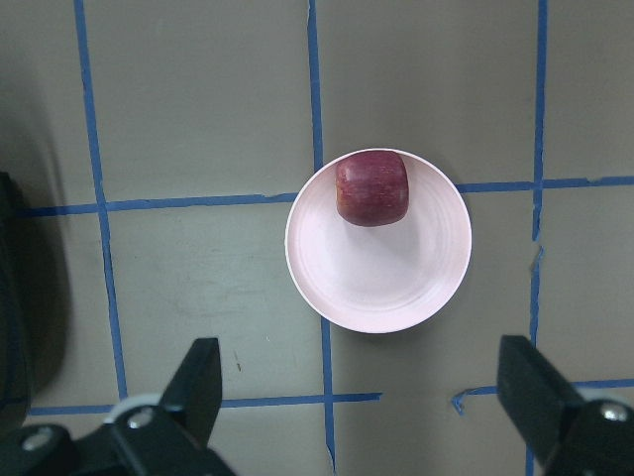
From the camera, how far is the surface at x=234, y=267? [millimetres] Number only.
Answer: 507
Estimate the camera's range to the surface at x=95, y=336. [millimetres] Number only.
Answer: 512
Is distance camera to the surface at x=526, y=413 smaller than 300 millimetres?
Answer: yep
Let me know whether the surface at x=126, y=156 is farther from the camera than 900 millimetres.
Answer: nope
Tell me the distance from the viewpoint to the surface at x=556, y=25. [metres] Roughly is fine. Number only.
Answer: 0.48
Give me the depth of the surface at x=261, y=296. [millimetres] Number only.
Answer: 510
